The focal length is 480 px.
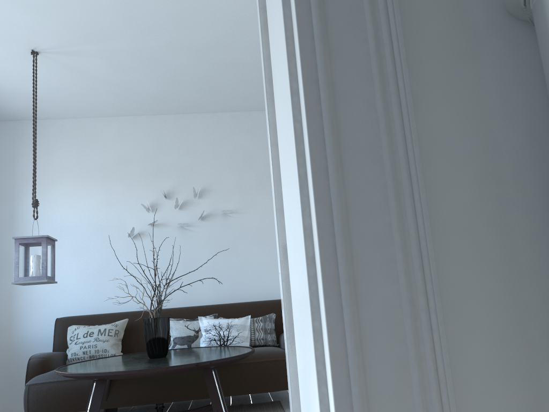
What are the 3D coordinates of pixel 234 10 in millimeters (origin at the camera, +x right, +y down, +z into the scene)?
(-277, -1416, 3298)

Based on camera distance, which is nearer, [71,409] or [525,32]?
[525,32]

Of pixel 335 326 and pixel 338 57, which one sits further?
pixel 338 57

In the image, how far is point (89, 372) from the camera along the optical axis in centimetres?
267

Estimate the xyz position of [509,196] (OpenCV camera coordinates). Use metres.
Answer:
(0.40, -0.03, 0.81)

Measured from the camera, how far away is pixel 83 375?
2.67 metres

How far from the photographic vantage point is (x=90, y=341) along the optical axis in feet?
13.1

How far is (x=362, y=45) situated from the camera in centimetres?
78

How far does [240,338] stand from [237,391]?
53 centimetres

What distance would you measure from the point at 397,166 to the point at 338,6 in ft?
0.94

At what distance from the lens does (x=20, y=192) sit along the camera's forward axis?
4645 millimetres

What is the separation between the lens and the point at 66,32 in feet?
11.1

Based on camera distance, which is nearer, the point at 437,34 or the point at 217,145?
the point at 437,34

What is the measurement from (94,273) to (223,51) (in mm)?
2412

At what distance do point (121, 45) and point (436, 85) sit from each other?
330 cm

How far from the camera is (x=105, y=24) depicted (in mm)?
3340

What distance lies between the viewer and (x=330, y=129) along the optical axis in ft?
2.42

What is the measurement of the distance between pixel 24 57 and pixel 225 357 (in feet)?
9.01

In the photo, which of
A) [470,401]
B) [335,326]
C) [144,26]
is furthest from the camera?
[144,26]

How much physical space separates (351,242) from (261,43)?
1.98 feet

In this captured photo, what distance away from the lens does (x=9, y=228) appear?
15.0 ft

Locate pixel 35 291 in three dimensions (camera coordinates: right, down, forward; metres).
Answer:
(-2.25, 0.72, 4.48)

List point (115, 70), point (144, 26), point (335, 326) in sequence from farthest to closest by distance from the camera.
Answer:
1. point (115, 70)
2. point (144, 26)
3. point (335, 326)
